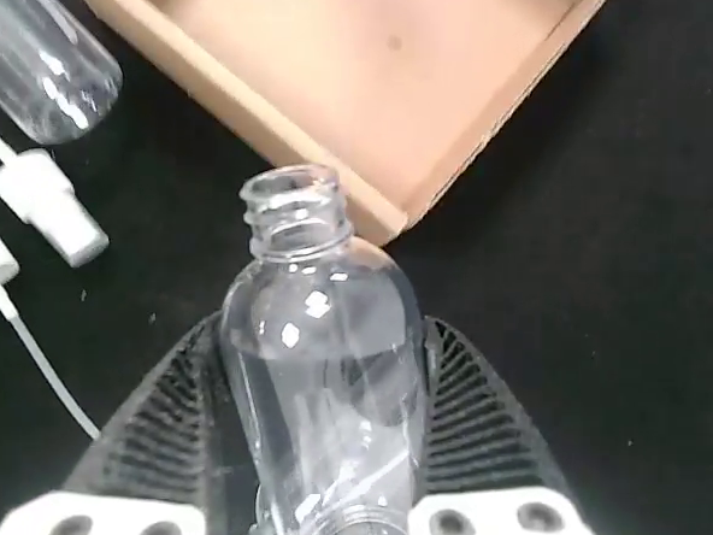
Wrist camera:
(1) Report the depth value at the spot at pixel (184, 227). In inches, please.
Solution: 8.8
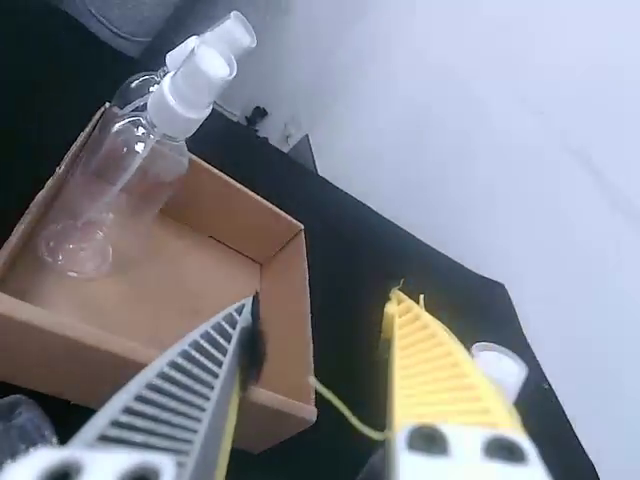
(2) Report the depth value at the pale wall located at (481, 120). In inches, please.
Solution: 37.3
